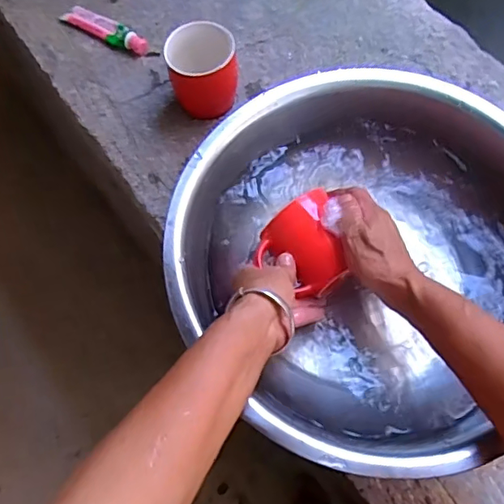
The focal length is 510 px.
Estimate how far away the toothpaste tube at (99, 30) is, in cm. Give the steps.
Edge pixels: (67, 12), (148, 52)
True size ≈ 12.1 cm
Size in the image = √((148 - 67)² + (52 - 12)²) = 90 px
Depth = focal length × true size / size in the image = 510 × 12.1 / 90 = 68.6 cm
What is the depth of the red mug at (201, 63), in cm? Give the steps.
Edge pixels: (200, 21), (200, 119)
True size ≈ 11.3 cm
Size in the image = 119 - 21 = 98 px
Depth = focal length × true size / size in the image = 510 × 11.3 / 98 = 58.8 cm
